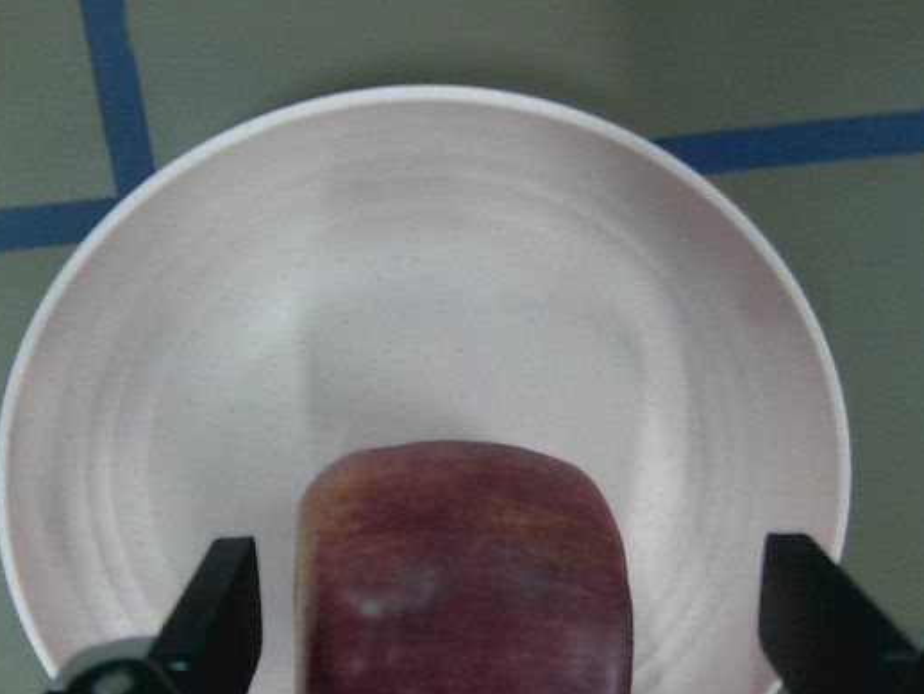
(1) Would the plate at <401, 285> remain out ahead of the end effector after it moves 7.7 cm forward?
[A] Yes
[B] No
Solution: [B]
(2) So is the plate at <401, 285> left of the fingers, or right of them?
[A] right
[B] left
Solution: [B]
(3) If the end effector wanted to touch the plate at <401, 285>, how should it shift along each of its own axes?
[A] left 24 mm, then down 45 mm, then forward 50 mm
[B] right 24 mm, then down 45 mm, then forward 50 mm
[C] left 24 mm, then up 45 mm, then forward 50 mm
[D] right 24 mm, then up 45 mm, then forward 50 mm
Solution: [C]
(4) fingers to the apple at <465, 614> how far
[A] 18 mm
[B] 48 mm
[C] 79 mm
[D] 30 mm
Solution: [A]
